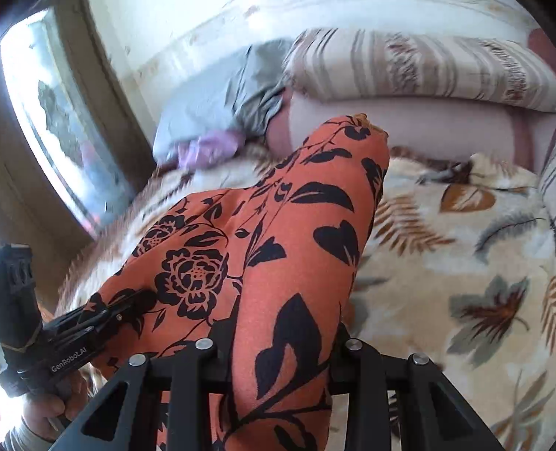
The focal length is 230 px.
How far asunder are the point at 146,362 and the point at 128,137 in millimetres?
1347

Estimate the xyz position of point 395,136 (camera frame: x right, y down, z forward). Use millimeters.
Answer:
(277, -215, 457)

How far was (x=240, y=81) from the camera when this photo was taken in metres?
0.62

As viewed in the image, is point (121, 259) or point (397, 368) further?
point (121, 259)

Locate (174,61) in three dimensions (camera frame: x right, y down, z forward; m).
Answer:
(-0.489, -0.797, 0.789)

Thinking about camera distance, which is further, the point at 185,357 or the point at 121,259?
the point at 121,259

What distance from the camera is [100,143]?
0.85 meters

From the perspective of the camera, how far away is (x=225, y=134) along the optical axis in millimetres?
629

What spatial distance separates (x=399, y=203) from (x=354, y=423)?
1.424 ft

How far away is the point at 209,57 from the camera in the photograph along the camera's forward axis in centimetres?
74.7

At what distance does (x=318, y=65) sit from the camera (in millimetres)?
384

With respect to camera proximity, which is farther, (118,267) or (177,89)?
(177,89)

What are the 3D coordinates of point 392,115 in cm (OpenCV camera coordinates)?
(27.1, -26.7, 44.3)

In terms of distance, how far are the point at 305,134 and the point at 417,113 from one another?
0.30m

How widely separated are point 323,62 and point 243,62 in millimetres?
401

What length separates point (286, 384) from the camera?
0.190 ft

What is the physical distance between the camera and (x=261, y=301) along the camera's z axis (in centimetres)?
7.7

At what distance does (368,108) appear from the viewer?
46.5cm

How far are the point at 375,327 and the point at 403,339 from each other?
0.139 feet

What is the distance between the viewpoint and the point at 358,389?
5.2 centimetres

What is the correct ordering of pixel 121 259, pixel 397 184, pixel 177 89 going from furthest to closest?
pixel 177 89
pixel 121 259
pixel 397 184

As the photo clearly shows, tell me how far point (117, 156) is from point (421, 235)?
1.35 metres

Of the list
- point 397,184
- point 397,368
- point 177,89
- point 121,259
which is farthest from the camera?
point 177,89
